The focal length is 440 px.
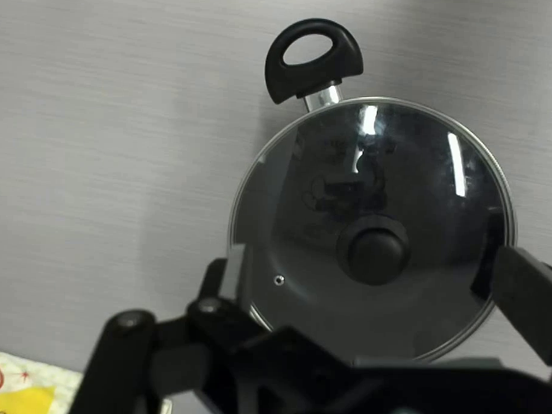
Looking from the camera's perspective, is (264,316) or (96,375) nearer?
(96,375)

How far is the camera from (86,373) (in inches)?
3.64

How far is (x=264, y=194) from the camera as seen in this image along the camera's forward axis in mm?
395

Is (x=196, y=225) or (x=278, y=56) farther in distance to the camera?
(x=196, y=225)

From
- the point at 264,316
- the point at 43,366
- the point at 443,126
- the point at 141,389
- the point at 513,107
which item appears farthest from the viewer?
the point at 43,366

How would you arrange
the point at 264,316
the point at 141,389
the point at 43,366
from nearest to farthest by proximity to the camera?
the point at 141,389
the point at 264,316
the point at 43,366

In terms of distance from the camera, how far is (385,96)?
47.2cm

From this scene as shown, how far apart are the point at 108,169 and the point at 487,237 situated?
1.327 feet

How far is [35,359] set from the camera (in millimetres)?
562

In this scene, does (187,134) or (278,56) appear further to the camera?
(187,134)

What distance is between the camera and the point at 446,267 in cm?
38.4

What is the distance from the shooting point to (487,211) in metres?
0.366

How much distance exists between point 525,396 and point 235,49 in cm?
45.4

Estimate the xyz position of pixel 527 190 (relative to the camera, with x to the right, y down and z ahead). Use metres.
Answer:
(0.274, -0.018, 0.474)

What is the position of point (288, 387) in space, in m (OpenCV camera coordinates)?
(0.002, 0.034, 0.083)

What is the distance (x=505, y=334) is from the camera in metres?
0.503

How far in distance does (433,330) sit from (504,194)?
13.6cm

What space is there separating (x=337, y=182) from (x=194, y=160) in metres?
0.188

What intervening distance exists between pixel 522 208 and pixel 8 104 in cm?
58.8

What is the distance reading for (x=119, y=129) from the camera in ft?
1.659

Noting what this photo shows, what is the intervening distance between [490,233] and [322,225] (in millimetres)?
143

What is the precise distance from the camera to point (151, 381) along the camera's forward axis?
0.328 ft

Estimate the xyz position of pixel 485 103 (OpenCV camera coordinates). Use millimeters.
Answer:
(222, -110, 464)
